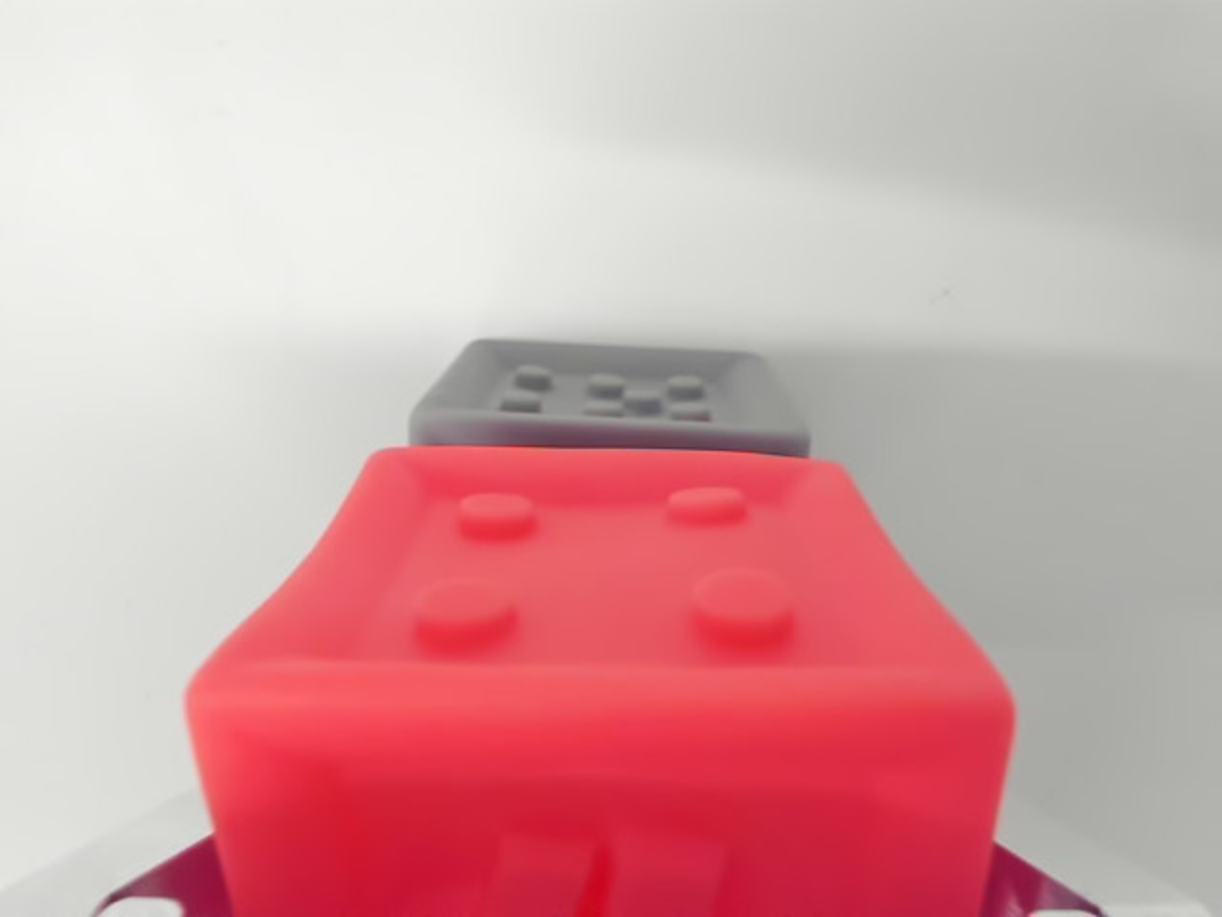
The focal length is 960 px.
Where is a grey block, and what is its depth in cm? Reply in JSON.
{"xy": [510, 392], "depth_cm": 13.5}
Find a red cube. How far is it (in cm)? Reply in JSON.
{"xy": [558, 682], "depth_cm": 6.7}
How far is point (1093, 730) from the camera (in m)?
0.197
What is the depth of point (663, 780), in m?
0.068
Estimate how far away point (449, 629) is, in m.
0.071
